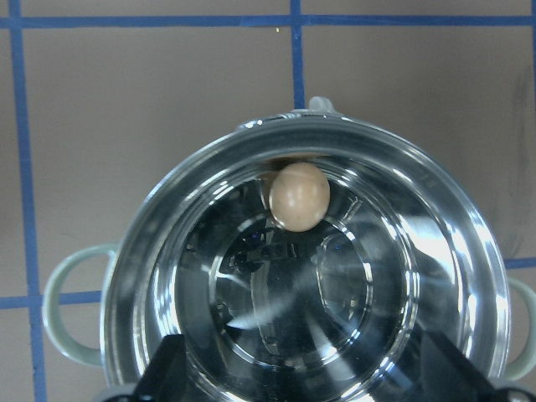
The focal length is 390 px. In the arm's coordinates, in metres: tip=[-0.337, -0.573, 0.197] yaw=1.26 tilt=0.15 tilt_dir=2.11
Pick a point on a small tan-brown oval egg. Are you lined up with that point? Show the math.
Small tan-brown oval egg: pixel (298, 200)
Where the gripper would land: (266, 274)
Offset right in the picture ≈ 0.021 m
Offset up in the picture ≈ 0.059 m
Picture right, in the arm's axes = (cos(yaw), sin(yaw)) = (cos(1.26), sin(1.26)) = (0.306, 0.952)
Picture up, in the arm's axes = (-sin(yaw), cos(yaw)) = (-0.952, 0.306)
Move = offset right × picture right + offset up × picture up = 0.021 × (0.306, 0.952) + 0.059 × (-0.952, 0.306) = (-0.050, 0.038) m
New position = tip + move = (-0.337, -0.573) + (-0.050, 0.038) = (-0.387, -0.535) m
Length of the move = √((-0.050)² + 0.038²) = 0.063 m
Lined up (within 0.02 m)? 0.063 ≥ 0.02, so no
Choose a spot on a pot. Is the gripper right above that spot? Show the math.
Pot: pixel (310, 314)
Where the gripper would land: (266, 274)
Offset right in the picture ≈ 0.036 m
Offset up in the picture ≈ -0.034 m
Picture right, in the arm's axes = (cos(yaw), sin(yaw)) = (cos(1.26), sin(1.26)) = (0.306, 0.952)
Picture up, in the arm's axes = (-sin(yaw), cos(yaw)) = (-0.952, 0.306)
Move = offset right × picture right + offset up × picture up = 0.036 × (0.306, 0.952) + (-0.034) × (-0.952, 0.306) = (0.043, 0.024) m
New position = tip + move = (-0.337, -0.573) + (0.043, 0.024) = (-0.294, -0.549) m
Length of the move = √(0.043² + 0.024²) = 0.049 m
Lined up (within 0.02 m)? 0.049 ≥ 0.02, so no
